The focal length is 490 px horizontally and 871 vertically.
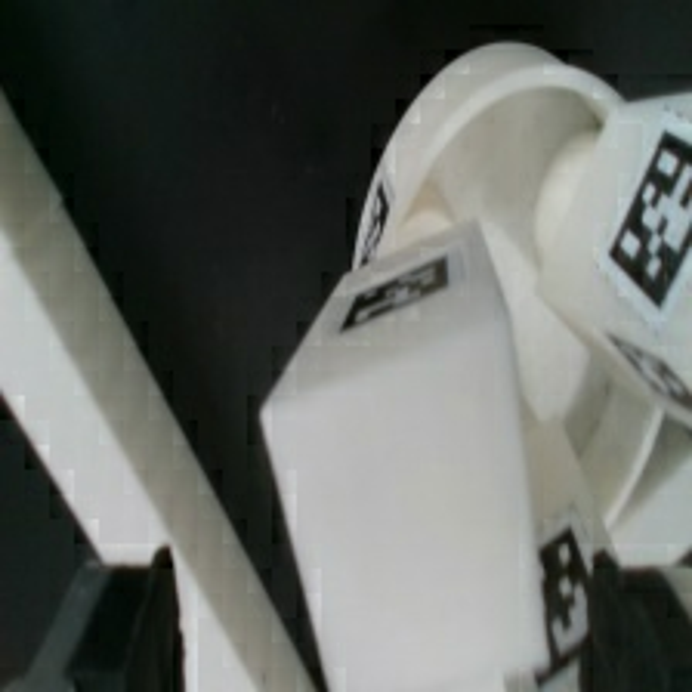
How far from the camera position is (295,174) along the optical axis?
0.16 meters

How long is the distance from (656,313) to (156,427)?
0.487ft

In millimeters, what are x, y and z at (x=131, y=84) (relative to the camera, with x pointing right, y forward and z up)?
(-69, 155, 46)

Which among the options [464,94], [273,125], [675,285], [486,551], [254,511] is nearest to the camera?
[486,551]

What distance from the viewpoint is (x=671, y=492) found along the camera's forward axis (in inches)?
6.56

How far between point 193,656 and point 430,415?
0.13 metres

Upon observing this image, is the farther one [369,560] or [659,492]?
[659,492]

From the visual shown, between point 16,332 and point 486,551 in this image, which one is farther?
point 16,332

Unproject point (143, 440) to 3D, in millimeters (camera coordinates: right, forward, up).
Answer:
(-68, 161, -18)

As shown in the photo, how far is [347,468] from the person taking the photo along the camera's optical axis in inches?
2.72

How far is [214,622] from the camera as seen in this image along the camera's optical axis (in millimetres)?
165

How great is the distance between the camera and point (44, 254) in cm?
14.6

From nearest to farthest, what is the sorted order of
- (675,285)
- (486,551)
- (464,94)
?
(486,551), (675,285), (464,94)

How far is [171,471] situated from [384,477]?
121 mm

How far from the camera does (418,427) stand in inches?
2.61

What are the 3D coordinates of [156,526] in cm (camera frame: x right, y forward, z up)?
(-6.2, 15.6, -3.3)

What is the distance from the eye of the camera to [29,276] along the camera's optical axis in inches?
5.37

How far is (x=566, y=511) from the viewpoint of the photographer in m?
0.14

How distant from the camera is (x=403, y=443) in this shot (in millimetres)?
67

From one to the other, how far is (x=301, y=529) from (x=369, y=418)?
1.5cm

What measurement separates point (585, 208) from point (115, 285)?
0.15m

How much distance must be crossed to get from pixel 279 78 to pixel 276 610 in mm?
120

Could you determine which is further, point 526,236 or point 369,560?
point 526,236
